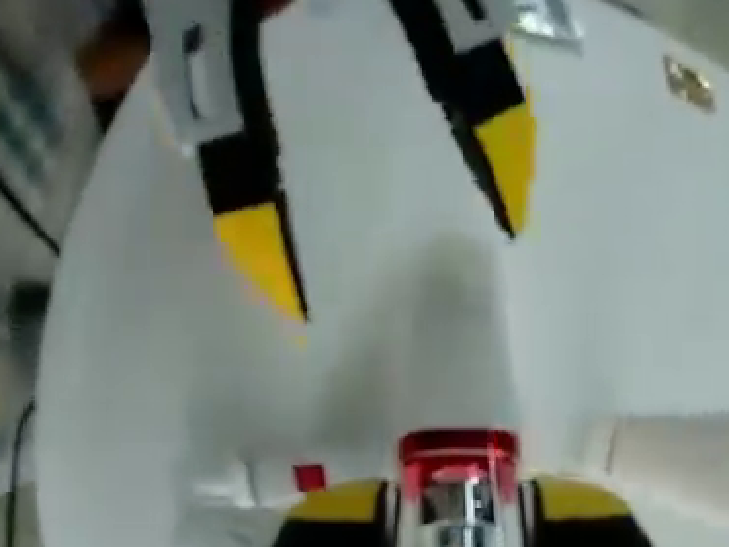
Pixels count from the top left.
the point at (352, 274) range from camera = 22.4 centimeters.
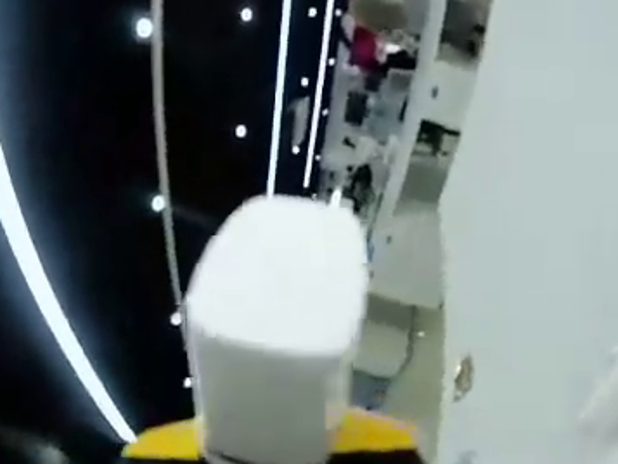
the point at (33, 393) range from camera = 197.4 centimeters.
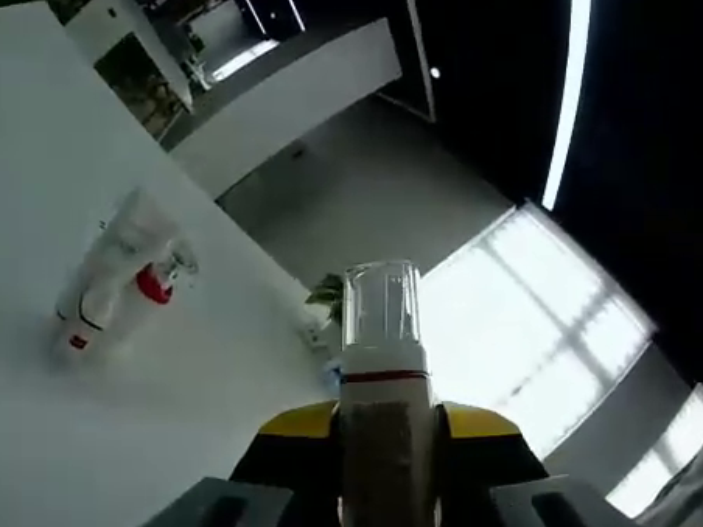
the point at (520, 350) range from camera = 211.8 centimeters.
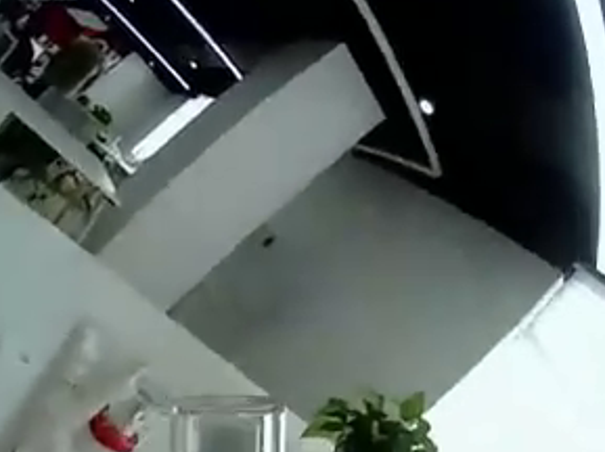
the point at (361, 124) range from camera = 306.7 centimeters.
